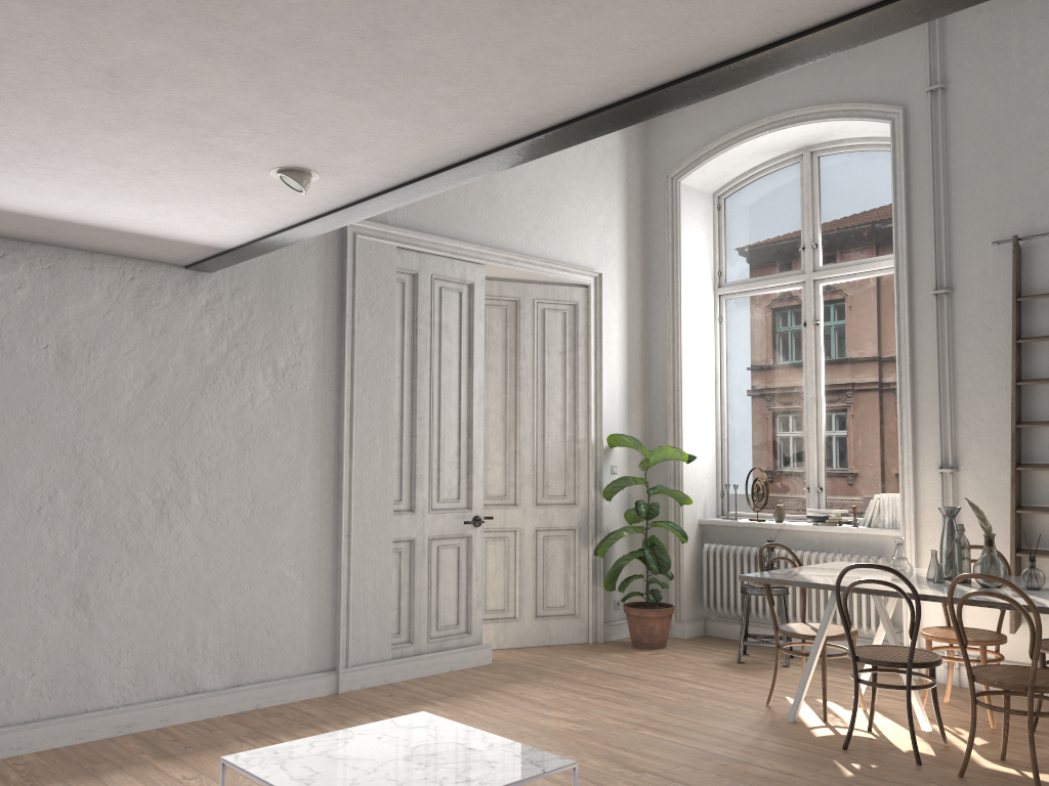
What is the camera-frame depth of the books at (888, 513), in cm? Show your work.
Edges: (889, 493), (889, 529)
Physical size across the view ≈ 25.6 cm
Size in pixels = 529 - 493 = 36 px
Focal length ≈ 910 px
Distance = focal length · physical size / size in pixels = 910 · 25.6 / 36 = 647.1 cm
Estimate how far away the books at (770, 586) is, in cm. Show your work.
Edges: (748, 584), (789, 587)
Physical size across the view ≈ 29.4 cm
Size in pixels = √((789 - 748)² + (587 - 584)²) = 41 px
Distance = focal length · physical size / size in pixels = 910 · 29.4 / 41 = 652.5 cm
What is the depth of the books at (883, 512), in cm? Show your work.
Edges: (884, 494), (883, 528)
Physical size across the view ≈ 24.5 cm
Size in pixels = √((884 - 883)² + (528 - 494)²) = 34 px
Distance = focal length · physical size / size in pixels = 910 · 24.5 / 34 = 655.7 cm
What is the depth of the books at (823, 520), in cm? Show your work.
Edges: (807, 520), (842, 521)
Physical size across the view ≈ 25.8 cm
Size in pixels = √((842 - 807)² + (521 - 520)²) = 35 px
Distance = focal length · physical size / size in pixels = 910 · 25.8 / 35 = 670.8 cm
